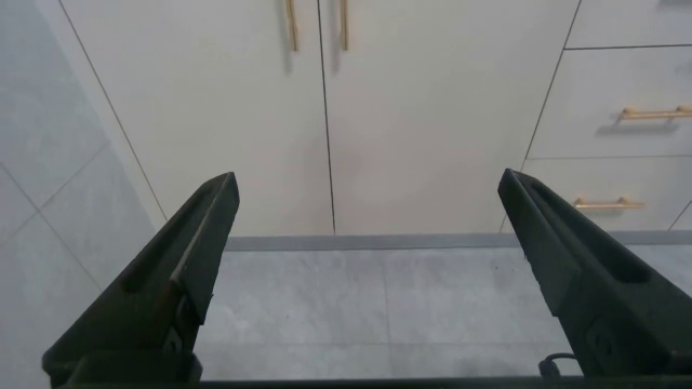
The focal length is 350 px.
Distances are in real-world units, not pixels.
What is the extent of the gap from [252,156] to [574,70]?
2.094 feet

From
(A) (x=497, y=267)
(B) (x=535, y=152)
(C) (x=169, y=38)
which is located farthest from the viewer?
(A) (x=497, y=267)

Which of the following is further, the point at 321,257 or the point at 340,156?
the point at 321,257

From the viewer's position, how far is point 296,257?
3.249ft

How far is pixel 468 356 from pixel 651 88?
64.8 cm

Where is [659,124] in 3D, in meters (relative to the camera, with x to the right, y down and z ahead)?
(0.650, -0.150, 0.714)

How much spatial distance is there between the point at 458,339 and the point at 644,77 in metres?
0.644

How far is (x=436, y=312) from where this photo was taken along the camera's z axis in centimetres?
85.0

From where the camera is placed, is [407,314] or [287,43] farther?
[407,314]

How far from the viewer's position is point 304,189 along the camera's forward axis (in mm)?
805

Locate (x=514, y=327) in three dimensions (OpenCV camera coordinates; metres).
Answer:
(0.395, 0.305, 0.812)

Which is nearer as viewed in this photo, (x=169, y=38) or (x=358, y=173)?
(x=169, y=38)

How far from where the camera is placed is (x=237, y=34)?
22.84 inches

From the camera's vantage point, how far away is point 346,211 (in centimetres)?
85.1

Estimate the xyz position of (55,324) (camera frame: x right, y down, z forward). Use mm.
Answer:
(-466, 205, 555)

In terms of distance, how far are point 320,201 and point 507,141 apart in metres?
0.428

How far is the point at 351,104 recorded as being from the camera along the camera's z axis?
2.189 feet

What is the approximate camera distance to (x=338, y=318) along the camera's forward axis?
0.846m

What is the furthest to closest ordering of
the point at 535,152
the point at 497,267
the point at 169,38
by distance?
1. the point at 497,267
2. the point at 535,152
3. the point at 169,38

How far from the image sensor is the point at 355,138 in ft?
2.355

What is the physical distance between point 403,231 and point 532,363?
0.404 m

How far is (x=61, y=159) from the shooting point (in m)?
0.579

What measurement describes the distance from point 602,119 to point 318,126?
573 mm
